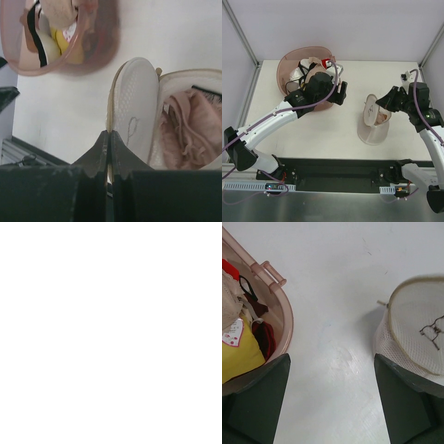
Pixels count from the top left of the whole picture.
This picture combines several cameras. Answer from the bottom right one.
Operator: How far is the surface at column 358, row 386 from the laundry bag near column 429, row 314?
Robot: about 22.6 cm
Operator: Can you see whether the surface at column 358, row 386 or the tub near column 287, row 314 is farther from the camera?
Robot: the surface at column 358, row 386
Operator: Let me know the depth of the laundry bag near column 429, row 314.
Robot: about 24.5 cm
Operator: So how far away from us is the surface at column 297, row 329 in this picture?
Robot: about 41.6 cm
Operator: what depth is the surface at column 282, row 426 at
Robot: about 37.0 cm
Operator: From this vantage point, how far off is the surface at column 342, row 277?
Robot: about 45.6 cm
